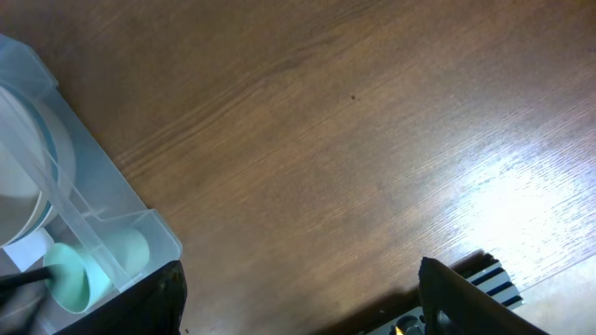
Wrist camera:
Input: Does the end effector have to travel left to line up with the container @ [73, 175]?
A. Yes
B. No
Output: A.
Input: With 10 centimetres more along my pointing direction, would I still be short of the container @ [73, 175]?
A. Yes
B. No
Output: A.
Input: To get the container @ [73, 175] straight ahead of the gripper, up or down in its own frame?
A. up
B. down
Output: B.
